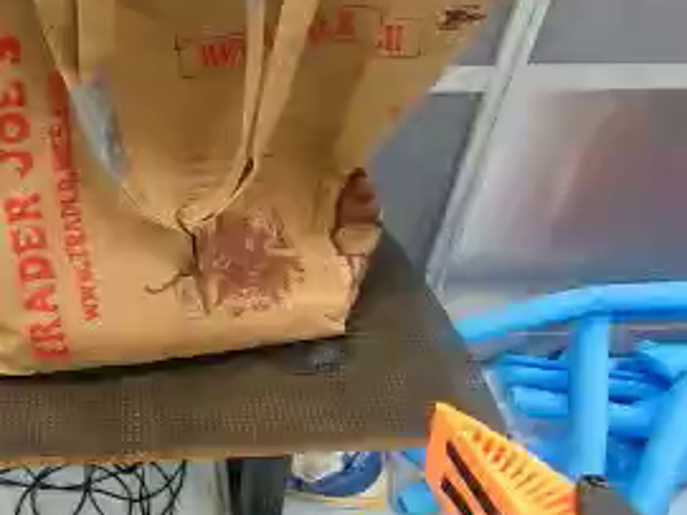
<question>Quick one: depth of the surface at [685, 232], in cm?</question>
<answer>Maybe 130.9 centimetres.</answer>
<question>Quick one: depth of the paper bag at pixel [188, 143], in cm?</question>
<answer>Maybe 40.6 centimetres.</answer>
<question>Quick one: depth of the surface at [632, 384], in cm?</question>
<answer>Maybe 125.7 centimetres.</answer>
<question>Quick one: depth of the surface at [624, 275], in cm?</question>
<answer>Maybe 135.1 centimetres.</answer>
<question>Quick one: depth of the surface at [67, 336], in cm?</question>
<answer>Maybe 38.9 centimetres.</answer>
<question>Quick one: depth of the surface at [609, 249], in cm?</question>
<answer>Maybe 130.3 centimetres.</answer>
